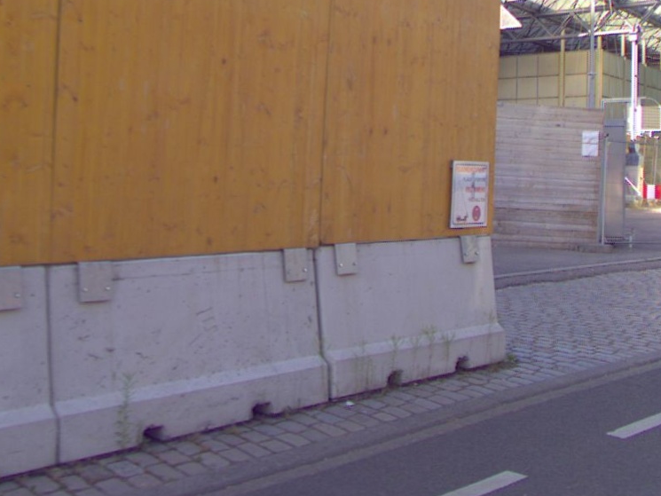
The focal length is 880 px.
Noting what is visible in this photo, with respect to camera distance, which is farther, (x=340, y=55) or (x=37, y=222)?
(x=340, y=55)

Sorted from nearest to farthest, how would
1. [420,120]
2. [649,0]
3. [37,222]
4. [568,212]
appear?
[37,222] → [420,120] → [568,212] → [649,0]

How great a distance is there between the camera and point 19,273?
434 centimetres

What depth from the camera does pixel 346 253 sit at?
6.07m

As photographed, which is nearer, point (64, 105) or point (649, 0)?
point (64, 105)

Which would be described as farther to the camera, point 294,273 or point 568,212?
point 568,212

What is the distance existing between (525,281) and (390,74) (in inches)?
247

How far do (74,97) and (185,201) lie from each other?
3.11ft

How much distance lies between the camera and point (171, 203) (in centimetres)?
506

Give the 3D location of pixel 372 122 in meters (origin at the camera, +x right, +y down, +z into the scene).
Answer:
(0.28, -0.86, 6.22)

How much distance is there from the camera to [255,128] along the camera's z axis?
5.45 metres

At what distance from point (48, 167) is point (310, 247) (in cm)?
201

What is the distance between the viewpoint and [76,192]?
4590 mm

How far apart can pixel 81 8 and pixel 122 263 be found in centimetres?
135

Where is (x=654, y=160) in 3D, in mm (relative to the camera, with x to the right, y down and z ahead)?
(12235, -3287, 34673)

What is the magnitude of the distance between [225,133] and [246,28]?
2.07ft

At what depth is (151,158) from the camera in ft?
16.1

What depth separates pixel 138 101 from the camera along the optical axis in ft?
15.7

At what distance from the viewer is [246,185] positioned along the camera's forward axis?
17.9ft

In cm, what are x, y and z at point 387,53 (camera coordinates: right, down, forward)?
(39, -133, 624)

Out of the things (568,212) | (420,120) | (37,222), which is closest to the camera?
(37,222)

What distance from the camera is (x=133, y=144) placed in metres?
4.81

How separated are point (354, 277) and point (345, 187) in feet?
1.97
